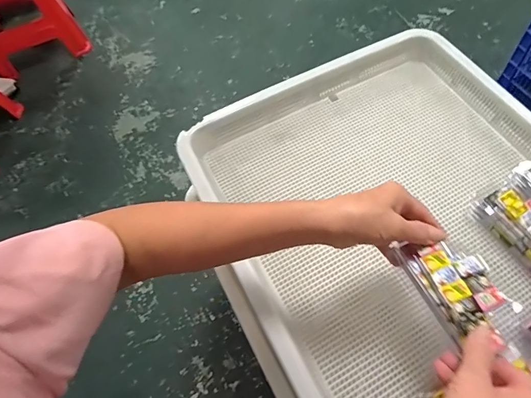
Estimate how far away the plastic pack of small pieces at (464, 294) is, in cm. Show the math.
Edge pixels: (391, 244), (505, 344)
True span ≈ 14.7 cm
Span in pixels = √((505 − 391)² + (344 − 244)²) = 152 px
Focal length ≈ 380 px
Depth = focal length × true span / span in pixels = 380 × 14.7 / 152 = 36.8 cm
